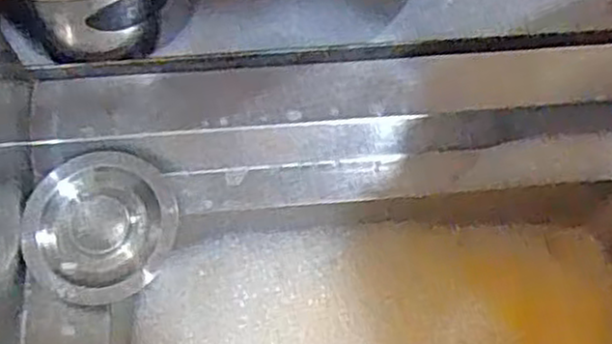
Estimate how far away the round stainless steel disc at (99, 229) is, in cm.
41.4
